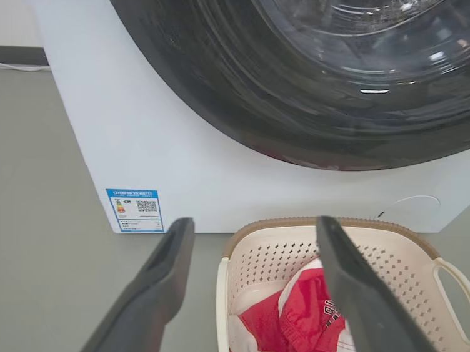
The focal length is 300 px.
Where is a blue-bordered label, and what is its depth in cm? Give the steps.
Location: (134, 203)
Edges: (114, 210), (160, 210)
Size in the image = 160 - 114 = 46 px
True size: about 6.8 cm
Depth = focal length * true size / size in the image = 300 * 6.8 / 46 = 44.3 cm
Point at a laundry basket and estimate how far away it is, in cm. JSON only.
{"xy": [270, 248], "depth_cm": 43.7}
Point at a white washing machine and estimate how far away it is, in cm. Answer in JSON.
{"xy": [293, 90], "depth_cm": 30.6}
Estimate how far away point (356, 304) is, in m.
0.073
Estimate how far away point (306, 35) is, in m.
0.292
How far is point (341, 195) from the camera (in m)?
0.467
